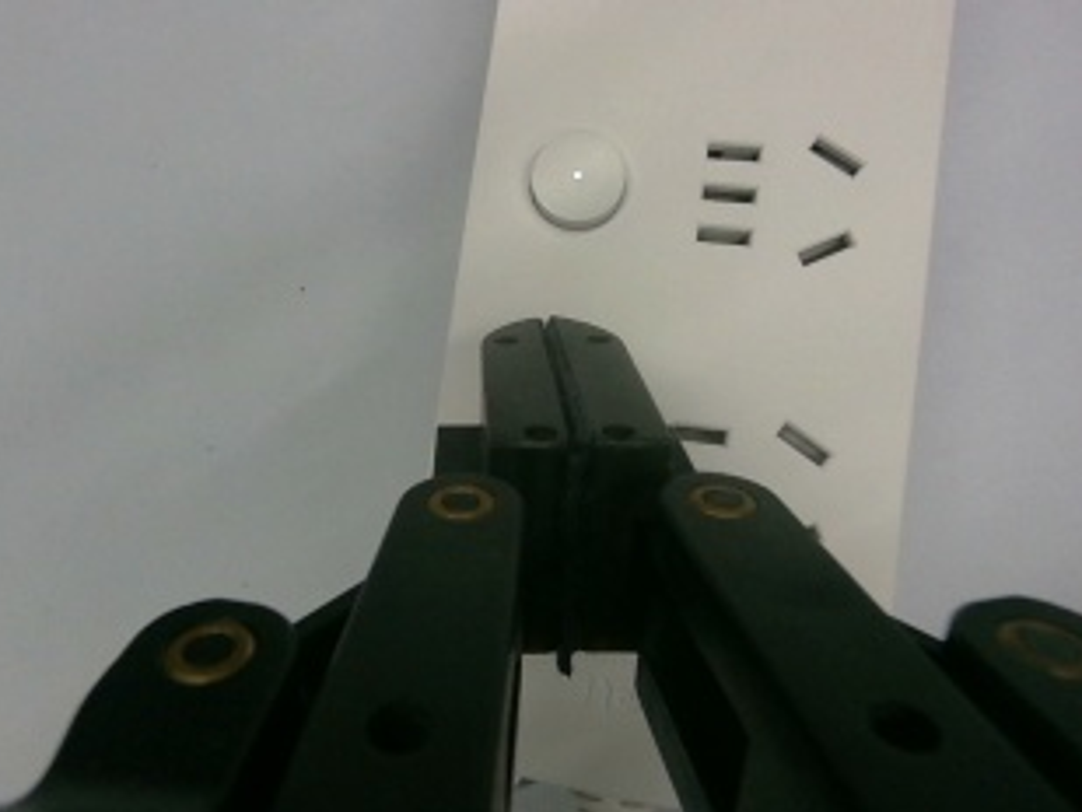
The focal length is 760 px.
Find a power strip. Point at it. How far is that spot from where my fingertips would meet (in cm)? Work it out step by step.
Where the fingertips would meet: at (558, 433), depth ≈ 11.2 cm
Power strip: at (709, 148), depth ≈ 12.0 cm
Ahead = object depth - fingertip depth = 12.0 - 11.2 = 0.8 cm
Right of the fingertips ≈ 2.5 cm
Down from the fingertips ≈ -4.5 cm
Straight-line distance = √(ahead² + right² + down²) = √(0.8² + 2.5² + (-4.5)²) = 5.2 cm
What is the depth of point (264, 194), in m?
0.163
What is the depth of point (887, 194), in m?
0.114
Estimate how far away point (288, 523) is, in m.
0.154
